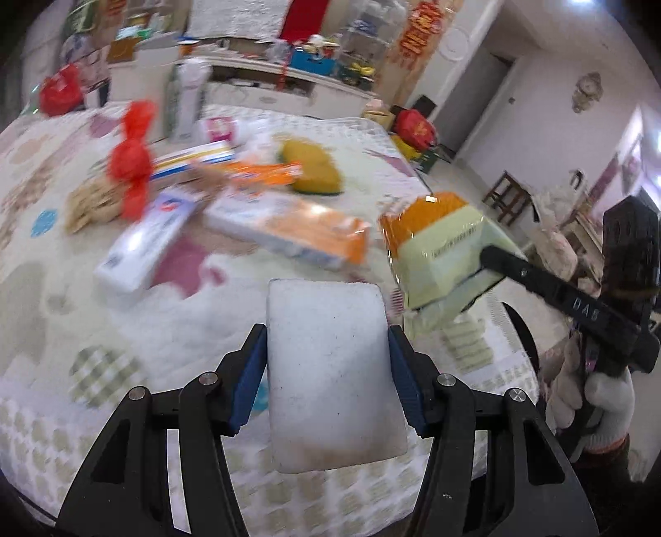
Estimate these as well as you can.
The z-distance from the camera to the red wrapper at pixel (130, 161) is 16.7 cm.
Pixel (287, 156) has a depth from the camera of 30.5 cm.
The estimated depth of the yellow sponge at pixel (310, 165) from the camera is 29.5 cm.
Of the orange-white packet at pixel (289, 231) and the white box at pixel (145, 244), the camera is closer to the white box.
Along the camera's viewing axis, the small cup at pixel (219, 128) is 28.3 cm out.
